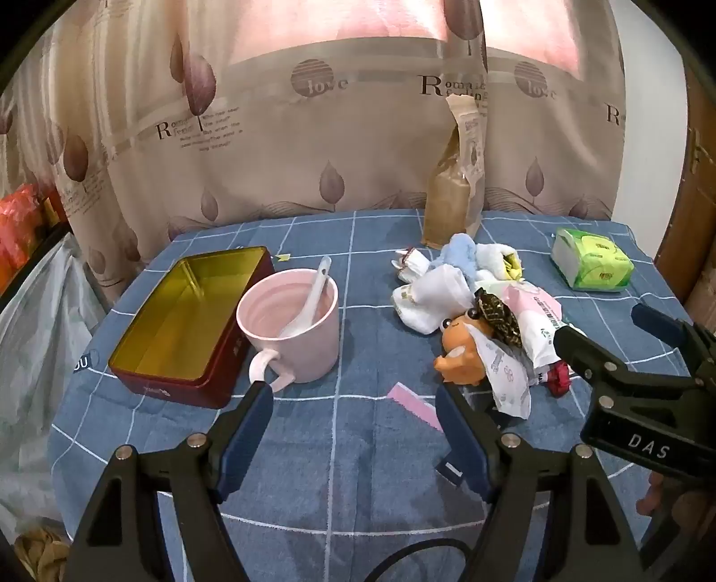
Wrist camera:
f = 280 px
What's the distance from my viewpoint to point x=364, y=343?
29.9 centimeters.
More than 90 centimeters between the camera and point x=330, y=128?
No.
I want to know how far point x=168, y=224 is from the camera.
58.4 centimeters.
